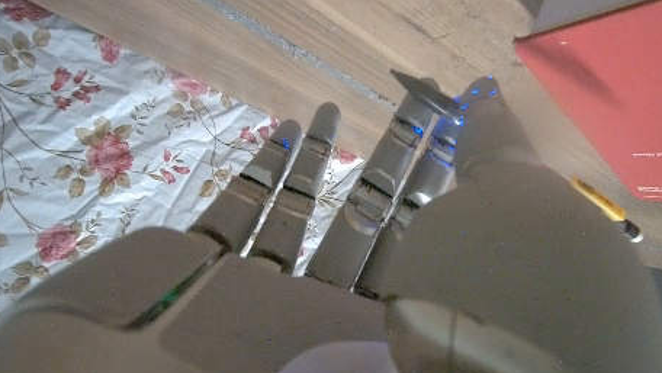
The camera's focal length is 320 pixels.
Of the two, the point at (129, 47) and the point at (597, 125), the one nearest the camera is the point at (597, 125).
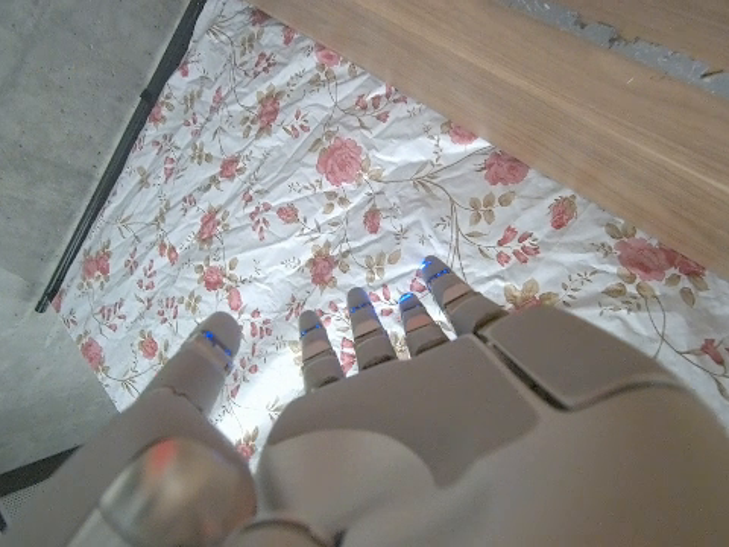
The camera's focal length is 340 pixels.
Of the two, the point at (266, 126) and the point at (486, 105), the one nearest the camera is the point at (486, 105).
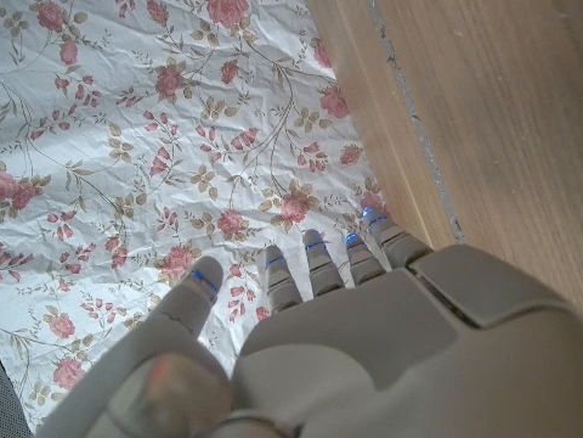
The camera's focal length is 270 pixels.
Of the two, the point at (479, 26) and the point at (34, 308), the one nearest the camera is the point at (479, 26).
